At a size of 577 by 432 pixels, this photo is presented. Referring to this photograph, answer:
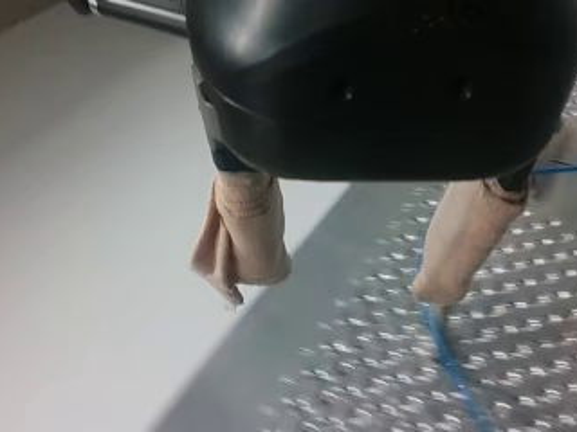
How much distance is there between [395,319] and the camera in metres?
0.32

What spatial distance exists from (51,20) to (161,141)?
1.10m

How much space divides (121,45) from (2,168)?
73.5cm

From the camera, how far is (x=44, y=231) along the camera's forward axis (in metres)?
1.38

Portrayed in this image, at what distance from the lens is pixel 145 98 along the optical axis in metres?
1.80

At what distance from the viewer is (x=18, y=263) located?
1.29m

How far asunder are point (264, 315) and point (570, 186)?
0.24 metres

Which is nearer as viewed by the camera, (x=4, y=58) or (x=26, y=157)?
(x=26, y=157)

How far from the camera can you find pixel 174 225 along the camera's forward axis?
133.2cm

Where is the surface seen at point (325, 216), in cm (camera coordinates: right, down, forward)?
(2.7, 0.1, 39.2)

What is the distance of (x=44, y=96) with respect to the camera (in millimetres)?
1873

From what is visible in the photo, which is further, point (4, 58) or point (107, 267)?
point (4, 58)

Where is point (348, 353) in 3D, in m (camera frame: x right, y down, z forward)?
(0.034, 0.079, 0.309)

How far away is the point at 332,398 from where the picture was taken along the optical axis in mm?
291

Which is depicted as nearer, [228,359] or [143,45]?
[228,359]

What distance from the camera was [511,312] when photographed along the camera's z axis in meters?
0.32

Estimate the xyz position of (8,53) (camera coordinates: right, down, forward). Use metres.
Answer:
(-1.040, -0.606, 2.145)

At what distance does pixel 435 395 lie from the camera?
28.5 cm

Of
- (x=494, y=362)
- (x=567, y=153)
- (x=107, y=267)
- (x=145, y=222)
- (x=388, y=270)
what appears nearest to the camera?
(x=494, y=362)

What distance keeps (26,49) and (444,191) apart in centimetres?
215.1

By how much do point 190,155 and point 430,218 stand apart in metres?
1.24

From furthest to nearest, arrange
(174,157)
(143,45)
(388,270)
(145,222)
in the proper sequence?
(143,45), (174,157), (145,222), (388,270)

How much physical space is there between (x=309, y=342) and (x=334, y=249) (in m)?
0.07
